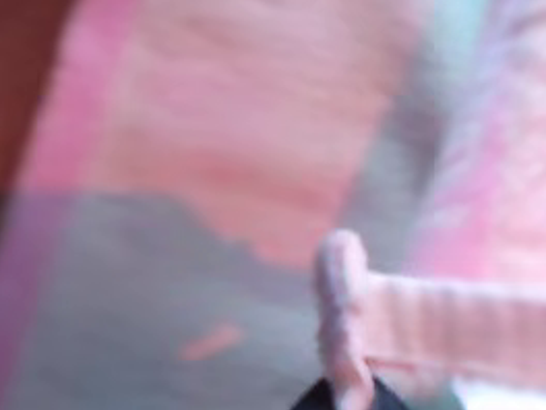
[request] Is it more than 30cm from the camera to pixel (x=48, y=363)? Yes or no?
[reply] no
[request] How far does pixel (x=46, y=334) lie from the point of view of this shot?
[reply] about 20.8cm
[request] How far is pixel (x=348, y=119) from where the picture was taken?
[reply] about 23.1cm
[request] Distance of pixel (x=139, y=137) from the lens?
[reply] about 22.7cm
